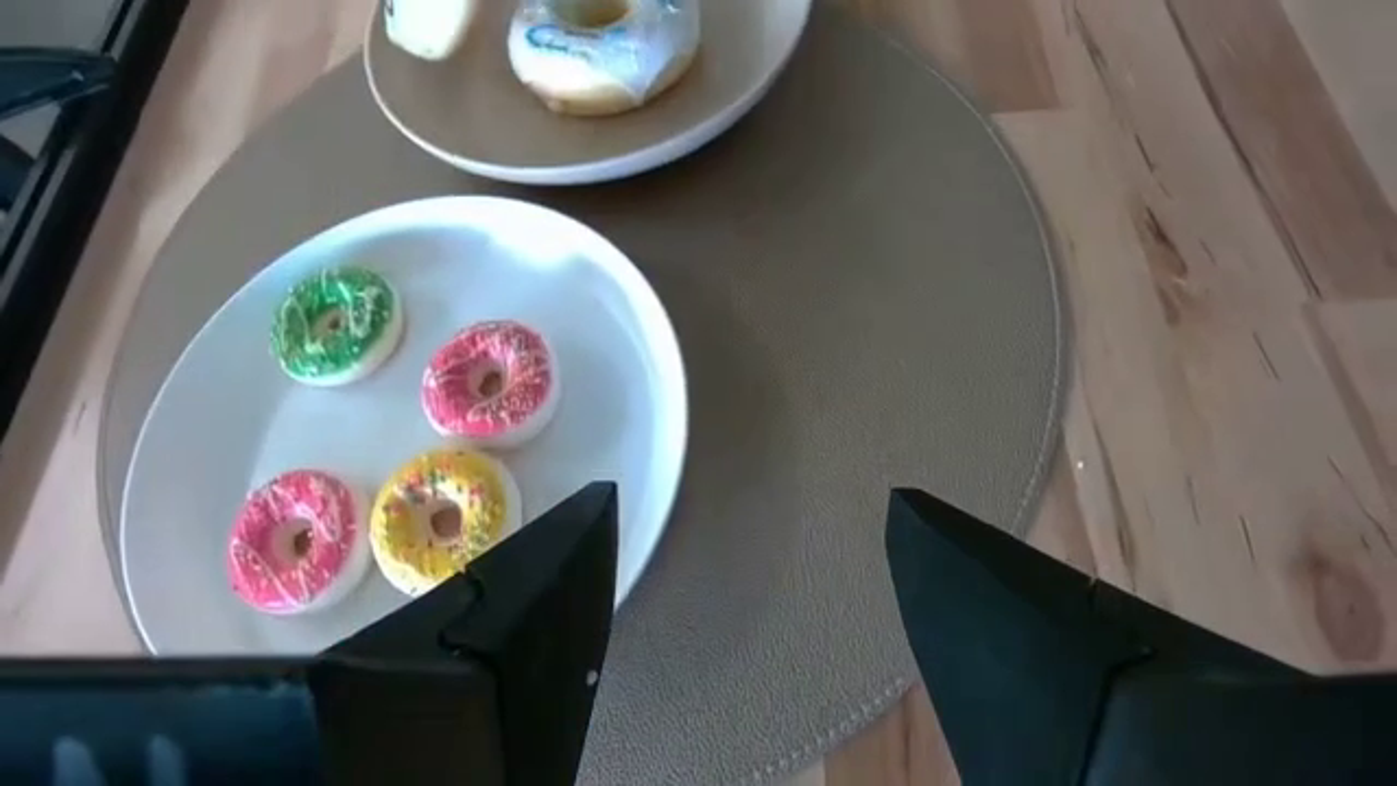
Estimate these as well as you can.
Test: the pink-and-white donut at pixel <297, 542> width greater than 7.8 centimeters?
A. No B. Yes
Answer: A.
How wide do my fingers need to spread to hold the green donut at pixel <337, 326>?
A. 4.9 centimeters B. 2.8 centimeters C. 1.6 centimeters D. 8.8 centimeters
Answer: A.
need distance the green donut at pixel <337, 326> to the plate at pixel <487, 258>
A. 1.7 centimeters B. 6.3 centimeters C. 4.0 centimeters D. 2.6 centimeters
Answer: B.
